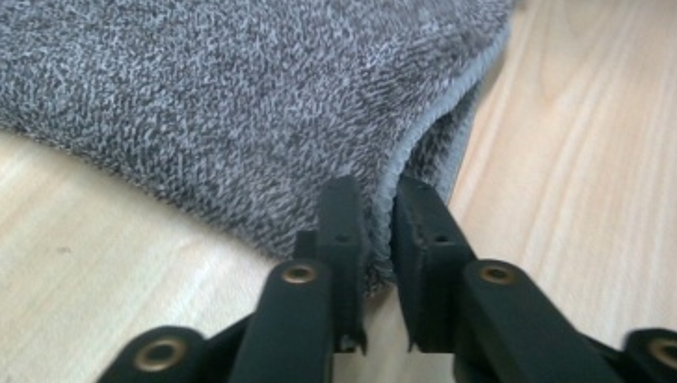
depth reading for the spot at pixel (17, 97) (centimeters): 10
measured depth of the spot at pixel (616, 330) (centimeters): 11
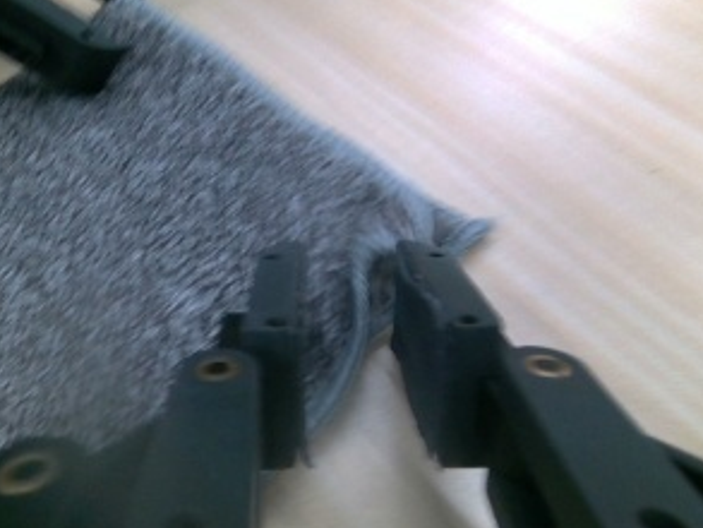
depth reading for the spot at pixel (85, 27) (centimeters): 14
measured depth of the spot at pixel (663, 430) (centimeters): 11
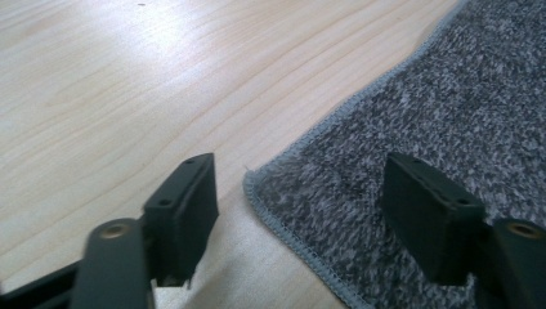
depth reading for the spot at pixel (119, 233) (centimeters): 6
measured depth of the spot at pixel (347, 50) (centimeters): 17
